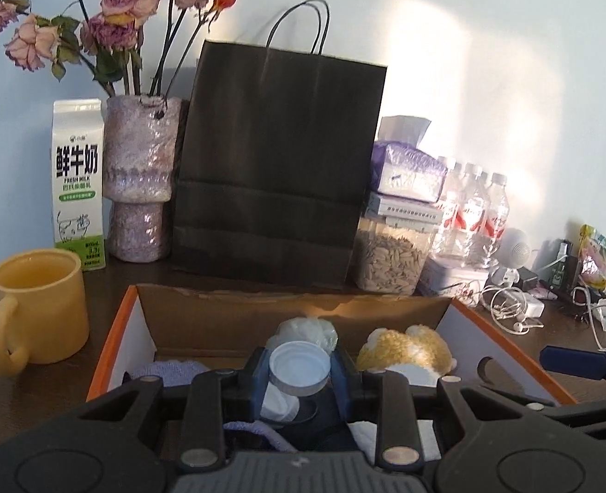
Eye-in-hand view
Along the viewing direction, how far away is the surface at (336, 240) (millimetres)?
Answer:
483 mm.
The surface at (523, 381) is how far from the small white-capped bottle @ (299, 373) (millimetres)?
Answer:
238 mm.
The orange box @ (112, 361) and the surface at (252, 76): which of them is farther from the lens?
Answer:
The surface at (252, 76).
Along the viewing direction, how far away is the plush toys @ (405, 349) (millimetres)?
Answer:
264 mm.
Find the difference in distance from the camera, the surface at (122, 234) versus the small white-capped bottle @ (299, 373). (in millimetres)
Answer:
331 mm.
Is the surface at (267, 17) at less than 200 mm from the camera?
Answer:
No.
